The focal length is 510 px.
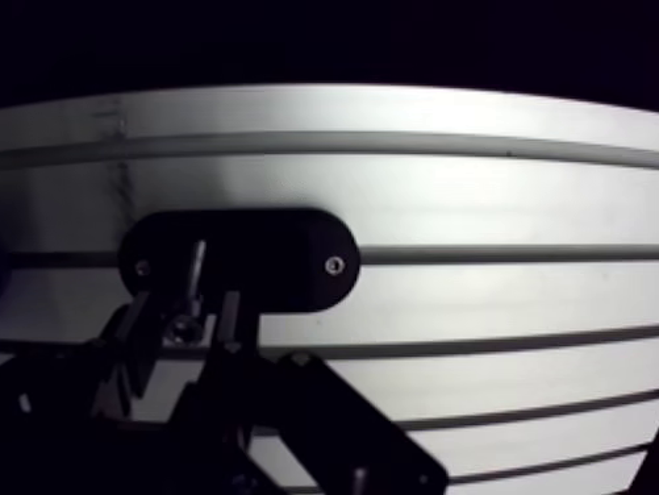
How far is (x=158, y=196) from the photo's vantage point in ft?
0.675

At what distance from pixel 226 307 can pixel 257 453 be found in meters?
0.137

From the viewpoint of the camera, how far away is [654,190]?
0.222 metres

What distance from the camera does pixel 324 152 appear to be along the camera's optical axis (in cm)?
20.7

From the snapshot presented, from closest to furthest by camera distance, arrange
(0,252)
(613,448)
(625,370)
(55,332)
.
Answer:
(0,252) < (55,332) < (625,370) < (613,448)

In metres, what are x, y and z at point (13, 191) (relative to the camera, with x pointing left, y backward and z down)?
(0.144, -0.198, -0.027)

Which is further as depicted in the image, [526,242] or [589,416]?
[589,416]

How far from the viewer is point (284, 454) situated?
0.262 metres

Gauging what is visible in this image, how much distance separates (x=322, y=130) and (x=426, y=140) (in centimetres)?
4.6

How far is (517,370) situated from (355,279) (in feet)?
0.368

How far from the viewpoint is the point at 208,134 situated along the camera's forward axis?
0.199 meters

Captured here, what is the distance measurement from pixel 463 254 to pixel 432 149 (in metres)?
0.052

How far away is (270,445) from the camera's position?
0.850 feet

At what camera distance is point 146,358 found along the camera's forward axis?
0.150m

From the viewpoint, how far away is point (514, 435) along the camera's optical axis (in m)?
0.272

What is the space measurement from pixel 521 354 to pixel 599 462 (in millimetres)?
134

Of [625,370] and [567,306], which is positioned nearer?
[567,306]

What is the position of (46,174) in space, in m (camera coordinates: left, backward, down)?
(0.125, -0.197, -0.033)

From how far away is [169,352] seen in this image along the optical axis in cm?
23.7

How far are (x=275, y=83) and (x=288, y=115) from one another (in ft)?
0.046

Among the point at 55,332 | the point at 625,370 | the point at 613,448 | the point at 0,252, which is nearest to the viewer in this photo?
the point at 0,252

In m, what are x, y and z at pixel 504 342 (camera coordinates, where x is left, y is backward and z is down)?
(-0.093, -0.252, 0.049)
